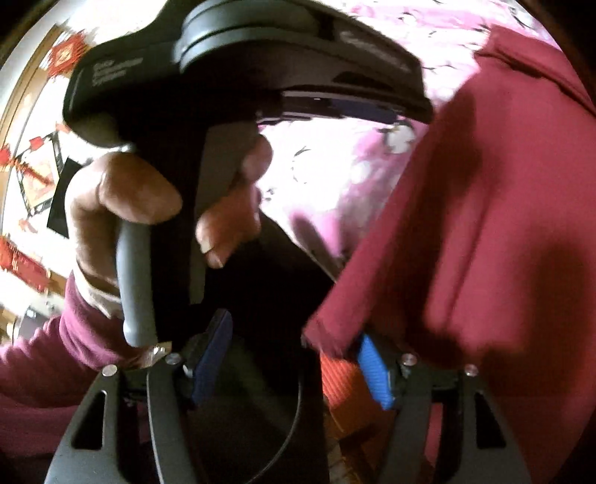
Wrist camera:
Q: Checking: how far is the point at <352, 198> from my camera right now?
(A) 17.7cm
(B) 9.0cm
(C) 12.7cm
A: A
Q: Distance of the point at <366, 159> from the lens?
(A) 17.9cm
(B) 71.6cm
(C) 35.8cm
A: A
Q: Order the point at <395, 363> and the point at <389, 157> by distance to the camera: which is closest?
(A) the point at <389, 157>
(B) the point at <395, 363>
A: B
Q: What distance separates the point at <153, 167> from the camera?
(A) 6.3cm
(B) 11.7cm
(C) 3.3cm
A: A
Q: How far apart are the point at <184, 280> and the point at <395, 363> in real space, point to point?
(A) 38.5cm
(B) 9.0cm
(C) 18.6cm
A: B
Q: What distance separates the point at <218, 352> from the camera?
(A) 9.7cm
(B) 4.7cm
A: A
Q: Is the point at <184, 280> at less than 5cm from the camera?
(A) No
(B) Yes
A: A
